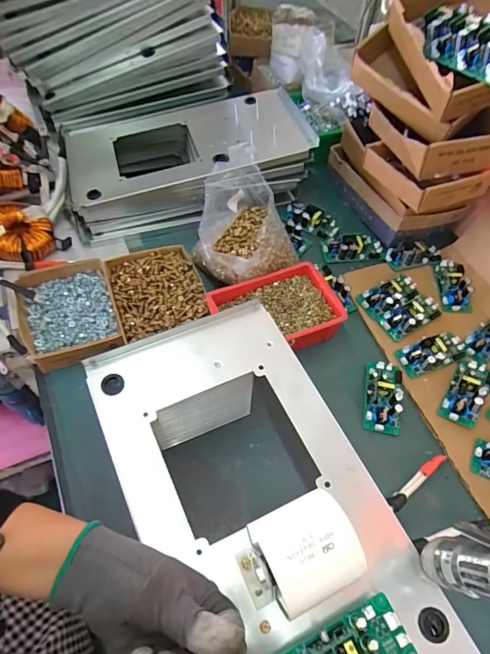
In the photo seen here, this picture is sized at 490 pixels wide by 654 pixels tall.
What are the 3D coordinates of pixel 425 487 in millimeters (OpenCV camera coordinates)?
(260, 234, 520)

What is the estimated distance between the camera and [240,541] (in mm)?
340

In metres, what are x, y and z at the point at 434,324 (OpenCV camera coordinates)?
(0.334, 0.004, 0.668)

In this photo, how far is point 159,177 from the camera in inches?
28.57

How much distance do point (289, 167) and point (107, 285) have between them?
1.293 feet

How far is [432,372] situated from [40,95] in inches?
37.58

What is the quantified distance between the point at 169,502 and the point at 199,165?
23.01 inches

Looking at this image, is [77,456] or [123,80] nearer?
[77,456]

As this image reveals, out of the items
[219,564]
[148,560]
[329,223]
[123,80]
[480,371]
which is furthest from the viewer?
[123,80]

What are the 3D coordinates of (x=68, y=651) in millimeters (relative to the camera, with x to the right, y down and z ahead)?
(-166, 311, 340)

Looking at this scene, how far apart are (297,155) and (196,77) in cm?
39.1

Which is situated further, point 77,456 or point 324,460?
point 77,456

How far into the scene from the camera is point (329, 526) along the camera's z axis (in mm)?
281

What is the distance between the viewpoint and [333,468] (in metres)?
0.384

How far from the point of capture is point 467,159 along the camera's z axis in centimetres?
61.9

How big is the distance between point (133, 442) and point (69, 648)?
0.200 meters

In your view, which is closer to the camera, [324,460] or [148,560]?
[148,560]

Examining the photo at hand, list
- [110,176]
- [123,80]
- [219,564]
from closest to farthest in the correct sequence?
[219,564]
[123,80]
[110,176]

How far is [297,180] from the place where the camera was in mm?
782

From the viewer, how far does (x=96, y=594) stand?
0.816 ft

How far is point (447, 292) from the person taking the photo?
710 millimetres

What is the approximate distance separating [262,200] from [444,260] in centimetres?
36.9

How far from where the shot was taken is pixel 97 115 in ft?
3.073
